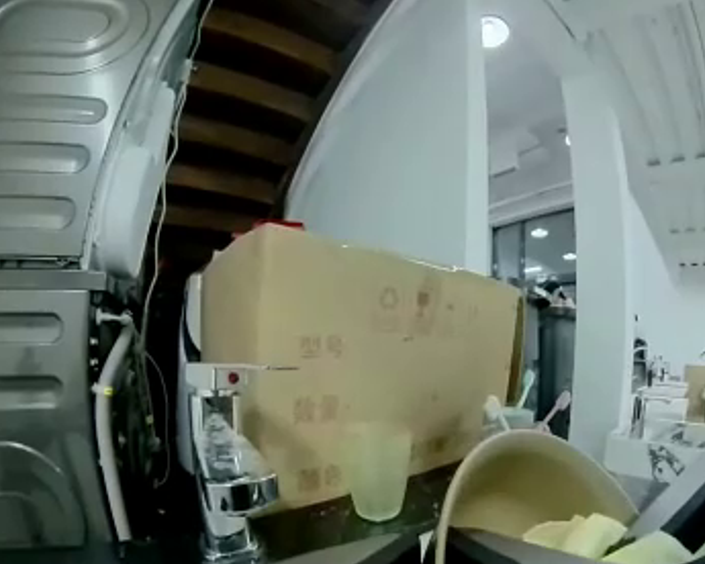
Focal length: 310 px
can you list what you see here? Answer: there's a cardboard box, a chrome faucet, a pale green cup, a beige container with pale yellow pieces by it, metal panels and a white hose.
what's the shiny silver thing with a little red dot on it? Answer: a chrome faucet
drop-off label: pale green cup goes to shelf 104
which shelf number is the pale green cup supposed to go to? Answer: it should go to shelf 104.
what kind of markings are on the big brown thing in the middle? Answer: it has faint printed chinese characters and some small shipping symbols.
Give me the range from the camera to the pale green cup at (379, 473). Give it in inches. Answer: Looks like 11.0 inches.
